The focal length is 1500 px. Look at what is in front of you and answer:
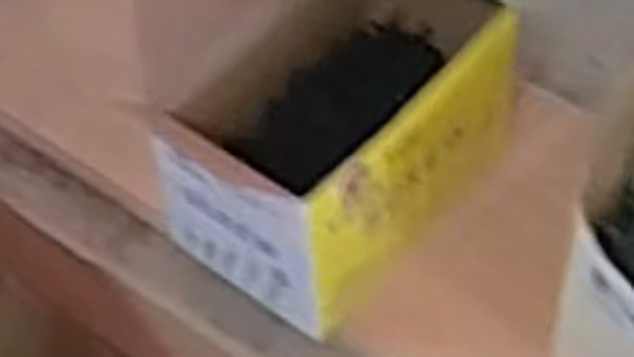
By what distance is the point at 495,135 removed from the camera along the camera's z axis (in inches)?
27.59

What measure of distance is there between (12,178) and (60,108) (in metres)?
0.043

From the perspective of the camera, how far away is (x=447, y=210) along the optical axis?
688mm

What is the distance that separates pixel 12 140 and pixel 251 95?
14.6cm

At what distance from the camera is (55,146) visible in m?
0.742

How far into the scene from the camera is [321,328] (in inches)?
25.62

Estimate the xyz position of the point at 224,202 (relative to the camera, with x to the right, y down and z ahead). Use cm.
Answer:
(-3.9, 1.0, 63.6)

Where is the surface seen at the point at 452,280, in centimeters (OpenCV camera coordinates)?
(6.0, 4.5, 67.3)

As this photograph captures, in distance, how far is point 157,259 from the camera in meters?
0.712

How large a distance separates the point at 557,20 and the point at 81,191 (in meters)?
0.263

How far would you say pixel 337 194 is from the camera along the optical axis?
602 millimetres

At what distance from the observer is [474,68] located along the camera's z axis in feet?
2.092

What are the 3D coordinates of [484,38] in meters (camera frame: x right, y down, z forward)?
(0.071, -0.059, 0.637)

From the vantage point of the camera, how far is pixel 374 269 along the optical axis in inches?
26.10

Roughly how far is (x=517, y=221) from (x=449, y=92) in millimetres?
86

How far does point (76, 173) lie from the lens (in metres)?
0.738
